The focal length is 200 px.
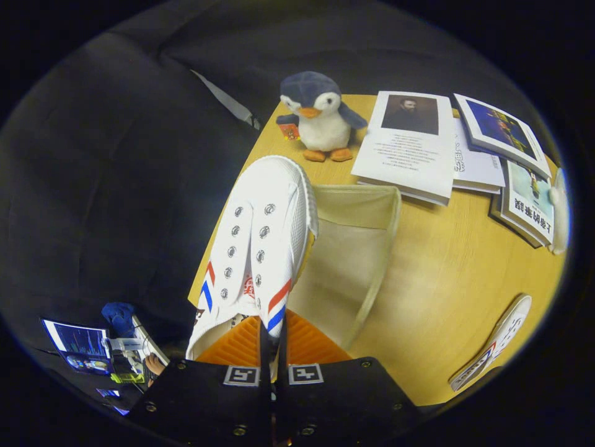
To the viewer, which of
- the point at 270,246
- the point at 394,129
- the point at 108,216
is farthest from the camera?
the point at 108,216

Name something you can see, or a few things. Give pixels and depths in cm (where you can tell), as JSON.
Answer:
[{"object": "wooden table", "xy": [453, 292]}, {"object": "lit screen", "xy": [79, 344]}, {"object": "white lace-less sneaker", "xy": [258, 242]}, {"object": "plush penguin", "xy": [320, 115], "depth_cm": 31.1}, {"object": "open beige fabric storage box", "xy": [367, 273], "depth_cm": 33.6}]

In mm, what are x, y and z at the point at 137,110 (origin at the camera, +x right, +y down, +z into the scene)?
(-612, -541, 495)

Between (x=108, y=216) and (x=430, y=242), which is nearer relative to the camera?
(x=430, y=242)

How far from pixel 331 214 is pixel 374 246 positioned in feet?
0.332

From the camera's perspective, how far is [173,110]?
2.082ft

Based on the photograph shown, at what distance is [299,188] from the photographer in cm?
13.8

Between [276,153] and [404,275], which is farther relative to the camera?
[276,153]

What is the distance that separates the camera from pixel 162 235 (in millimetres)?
784

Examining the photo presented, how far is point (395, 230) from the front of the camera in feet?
0.596

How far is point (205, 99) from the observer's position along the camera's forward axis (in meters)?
0.737

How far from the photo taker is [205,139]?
32.97 inches

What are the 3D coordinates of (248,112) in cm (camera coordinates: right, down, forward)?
(-27.1, -76.5, 102.4)

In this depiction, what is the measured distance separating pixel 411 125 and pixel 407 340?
441mm

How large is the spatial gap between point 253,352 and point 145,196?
0.875 m

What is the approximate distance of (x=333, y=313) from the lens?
0.334 meters

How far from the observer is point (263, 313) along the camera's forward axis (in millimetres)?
115

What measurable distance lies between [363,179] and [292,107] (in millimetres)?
193
